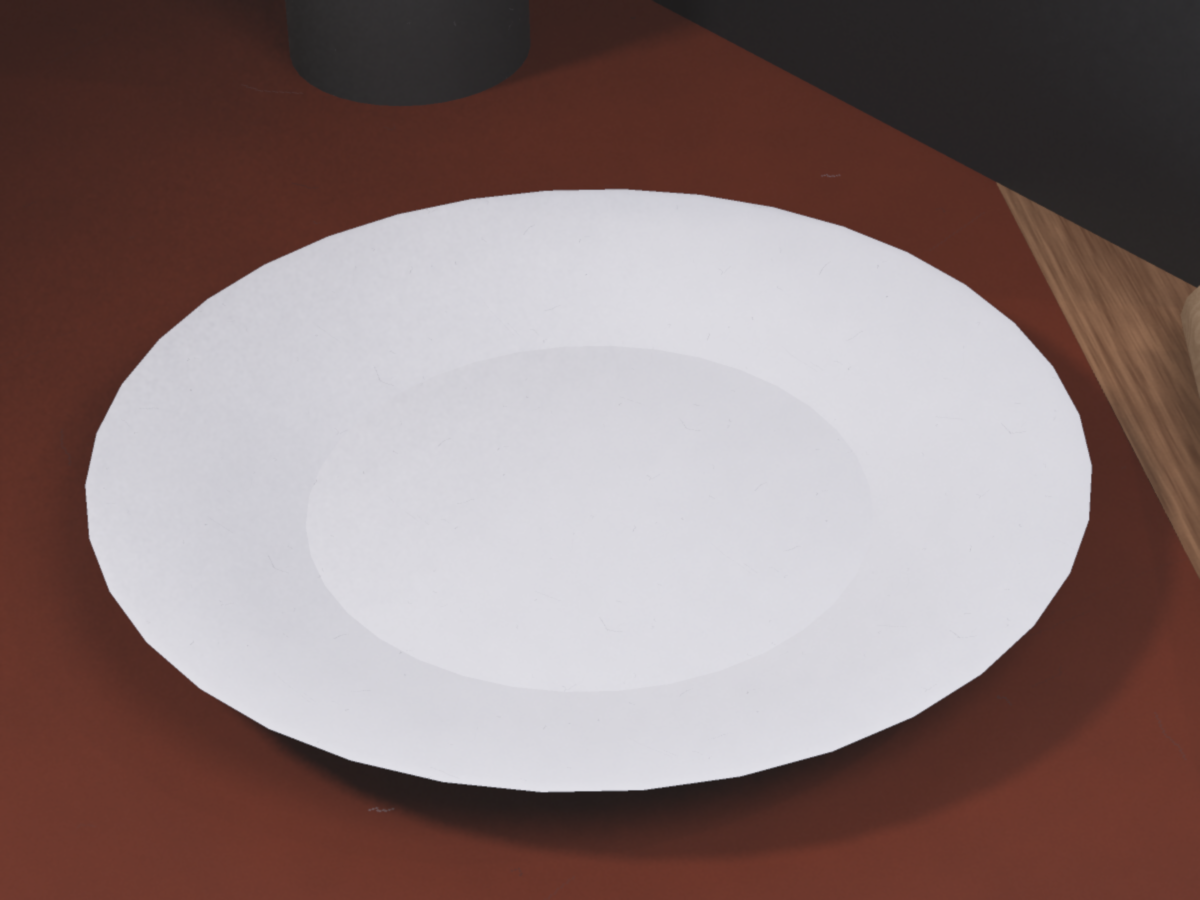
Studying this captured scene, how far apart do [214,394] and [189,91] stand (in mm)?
187

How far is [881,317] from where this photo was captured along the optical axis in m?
0.774

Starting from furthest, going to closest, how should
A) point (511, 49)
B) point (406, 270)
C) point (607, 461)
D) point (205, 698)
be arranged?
point (511, 49) > point (406, 270) > point (607, 461) > point (205, 698)

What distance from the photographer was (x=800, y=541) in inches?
28.18

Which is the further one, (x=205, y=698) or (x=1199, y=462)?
(x=1199, y=462)

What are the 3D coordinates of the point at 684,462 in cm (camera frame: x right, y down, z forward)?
(2.1, 0.3, 74.2)

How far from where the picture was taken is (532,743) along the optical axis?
25.34 inches

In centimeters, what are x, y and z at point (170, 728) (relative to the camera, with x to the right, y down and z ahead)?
(-9.8, 6.4, 67.1)

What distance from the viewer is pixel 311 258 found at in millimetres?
792

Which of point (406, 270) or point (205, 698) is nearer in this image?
point (205, 698)

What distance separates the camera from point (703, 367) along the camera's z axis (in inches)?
30.55

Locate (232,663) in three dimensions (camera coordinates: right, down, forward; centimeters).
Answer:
(-8.3, 4.8, 66.1)

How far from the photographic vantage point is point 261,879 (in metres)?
0.631

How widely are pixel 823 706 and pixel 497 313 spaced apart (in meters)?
0.186

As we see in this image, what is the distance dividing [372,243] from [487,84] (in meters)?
0.123

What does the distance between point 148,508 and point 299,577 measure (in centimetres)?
4.1

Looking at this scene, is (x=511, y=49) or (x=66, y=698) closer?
(x=66, y=698)

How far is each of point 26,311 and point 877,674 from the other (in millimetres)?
282

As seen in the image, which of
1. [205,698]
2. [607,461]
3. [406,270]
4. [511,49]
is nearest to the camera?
[205,698]

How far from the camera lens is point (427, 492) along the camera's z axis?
2.408 feet

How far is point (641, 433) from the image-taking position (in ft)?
2.470

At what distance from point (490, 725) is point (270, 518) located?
0.100 meters

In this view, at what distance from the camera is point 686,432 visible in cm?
75.3
